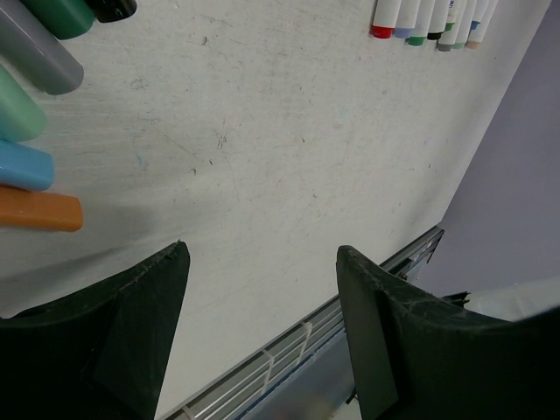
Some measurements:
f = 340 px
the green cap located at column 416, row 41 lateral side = right
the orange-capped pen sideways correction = 0.070 m to the left
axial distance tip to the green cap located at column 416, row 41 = 0.171 m
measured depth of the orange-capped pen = 0.103 m
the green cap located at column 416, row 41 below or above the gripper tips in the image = above
